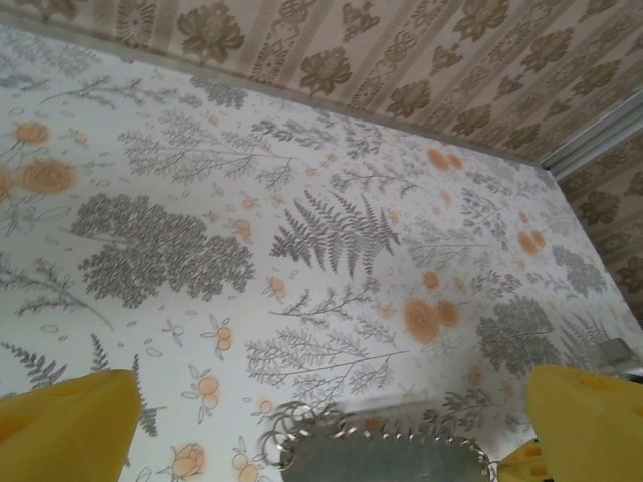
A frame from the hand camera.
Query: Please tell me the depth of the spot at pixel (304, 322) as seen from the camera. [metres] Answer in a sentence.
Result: The distance from the camera to the spot at pixel (304, 322) is 0.320 metres.
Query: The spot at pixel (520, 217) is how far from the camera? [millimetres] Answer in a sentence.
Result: The spot at pixel (520, 217) has a depth from the camera of 602 millimetres.
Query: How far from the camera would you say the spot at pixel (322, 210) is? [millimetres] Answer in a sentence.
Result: The camera is separated from the spot at pixel (322, 210) by 393 millimetres.
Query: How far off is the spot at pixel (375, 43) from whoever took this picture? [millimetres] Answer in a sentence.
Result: The z-distance from the camera to the spot at pixel (375, 43) is 461 millimetres.
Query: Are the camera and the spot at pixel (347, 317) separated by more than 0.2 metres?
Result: Yes
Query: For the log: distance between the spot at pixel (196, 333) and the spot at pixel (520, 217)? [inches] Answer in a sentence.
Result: The distance from the spot at pixel (196, 333) to the spot at pixel (520, 217) is 20.6 inches.
